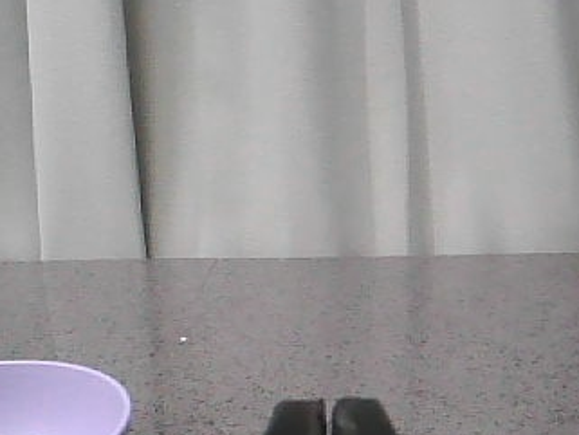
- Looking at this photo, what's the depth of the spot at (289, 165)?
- 795 mm or so.
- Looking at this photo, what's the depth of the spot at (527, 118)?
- 770 mm or so.
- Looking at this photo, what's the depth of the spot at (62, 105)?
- 781 mm or so.
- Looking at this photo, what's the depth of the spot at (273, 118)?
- 790 mm or so.
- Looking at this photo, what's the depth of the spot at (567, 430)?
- 458 mm or so.
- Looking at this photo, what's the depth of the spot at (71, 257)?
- 816 mm or so.
